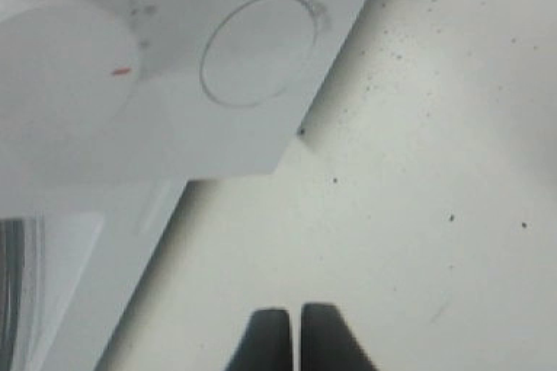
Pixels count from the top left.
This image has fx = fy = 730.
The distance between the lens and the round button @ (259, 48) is 18 centimetres.
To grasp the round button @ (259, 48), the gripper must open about 3 centimetres.
